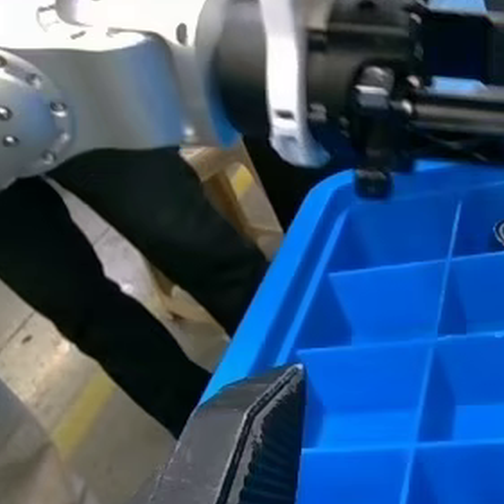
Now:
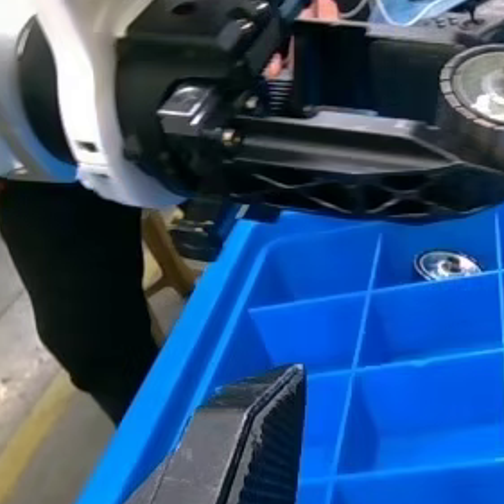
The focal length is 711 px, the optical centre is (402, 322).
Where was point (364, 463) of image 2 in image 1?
[444, 432]
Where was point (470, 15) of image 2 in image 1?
out of view
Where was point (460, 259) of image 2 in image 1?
out of view
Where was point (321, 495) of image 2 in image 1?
[403, 462]
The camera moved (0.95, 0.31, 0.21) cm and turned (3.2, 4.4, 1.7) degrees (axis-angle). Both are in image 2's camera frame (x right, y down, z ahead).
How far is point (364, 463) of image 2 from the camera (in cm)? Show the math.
Match in image 1: (444, 432)
Lens distortion: small
Corrected for the turn = (444, 432) rotated by (-3.2, -4.4, -1.7) degrees = (393, 472)
Shift in x = 393 - 364 = 29 px
Pixels from centre = 393 - 402 = -9 px
Depth = (focal length * move right - pixels from centre * move ahead) / shift = (711 * 0.95 - (-9) * 0.21) / 29 = (675.45 - (-1.89)) / 29 = 677.34 / 29 = 23.4 cm
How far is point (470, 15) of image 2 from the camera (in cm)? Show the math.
Match in image 1: out of view, so can't triangulate
Depth by eye: about 64.4 cm
